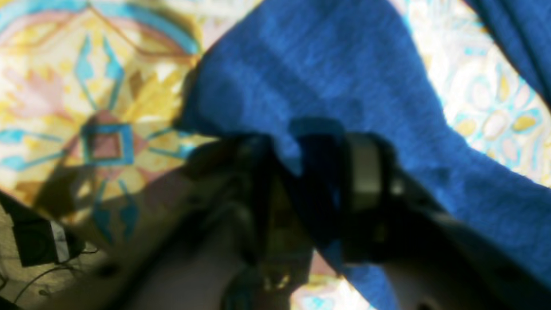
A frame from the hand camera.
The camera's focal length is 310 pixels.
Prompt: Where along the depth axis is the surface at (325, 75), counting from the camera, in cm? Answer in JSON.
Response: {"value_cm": 11.3}

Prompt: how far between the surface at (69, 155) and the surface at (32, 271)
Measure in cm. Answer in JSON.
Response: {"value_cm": 90.5}

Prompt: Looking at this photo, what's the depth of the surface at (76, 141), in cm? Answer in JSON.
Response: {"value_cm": 10.3}

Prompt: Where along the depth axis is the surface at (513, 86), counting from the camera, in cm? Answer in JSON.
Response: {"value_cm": 15.5}

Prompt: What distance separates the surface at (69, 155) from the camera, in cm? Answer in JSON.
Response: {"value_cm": 10.2}

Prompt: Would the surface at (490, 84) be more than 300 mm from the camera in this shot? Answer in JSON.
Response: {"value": false}

